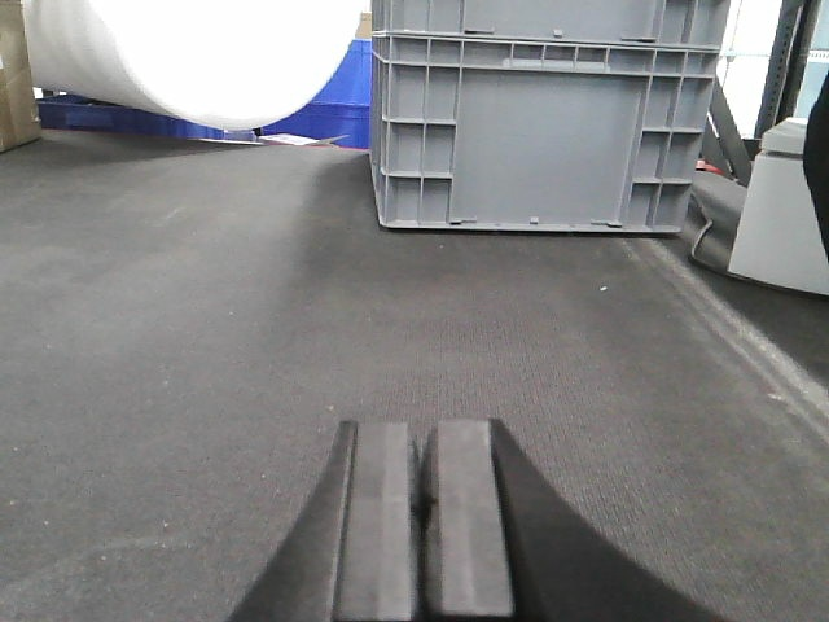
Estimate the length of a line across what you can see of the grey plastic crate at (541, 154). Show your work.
Real size ≈ 22.0 cm
Opposite edges: (539, 229), (546, 44)
Size in the image = √((546 − 539)² + (229 − 44)²) = 185 px
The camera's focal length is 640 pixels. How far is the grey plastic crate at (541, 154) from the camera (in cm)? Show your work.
Distance = focal length × real size / size in the image = 640 × 22.0 / 185 = 76.1 cm
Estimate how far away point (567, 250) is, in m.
0.77
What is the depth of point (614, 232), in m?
0.84
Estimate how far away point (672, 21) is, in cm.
74.8
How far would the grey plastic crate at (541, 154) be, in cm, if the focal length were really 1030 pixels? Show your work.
Distance = focal length × real size / size in the image = 1030 × 22.0 / 185 = 122.5 cm
